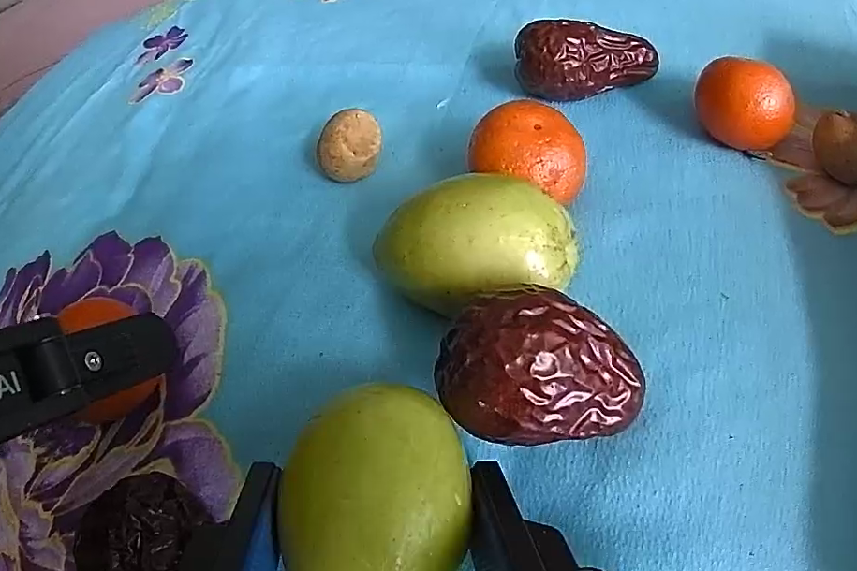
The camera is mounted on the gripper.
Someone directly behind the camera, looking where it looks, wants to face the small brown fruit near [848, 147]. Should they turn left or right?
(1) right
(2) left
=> 1
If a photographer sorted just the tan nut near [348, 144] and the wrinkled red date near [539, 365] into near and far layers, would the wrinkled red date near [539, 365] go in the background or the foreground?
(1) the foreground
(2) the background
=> 1
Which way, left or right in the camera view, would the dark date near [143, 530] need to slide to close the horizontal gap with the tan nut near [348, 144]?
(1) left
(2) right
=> 2
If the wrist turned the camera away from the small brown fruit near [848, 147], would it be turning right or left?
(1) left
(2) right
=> 1
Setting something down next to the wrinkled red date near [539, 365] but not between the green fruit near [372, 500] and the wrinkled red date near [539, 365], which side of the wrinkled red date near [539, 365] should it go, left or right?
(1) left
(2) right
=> 2
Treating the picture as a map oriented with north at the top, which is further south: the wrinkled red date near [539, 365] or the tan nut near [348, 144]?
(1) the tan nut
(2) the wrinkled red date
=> 2
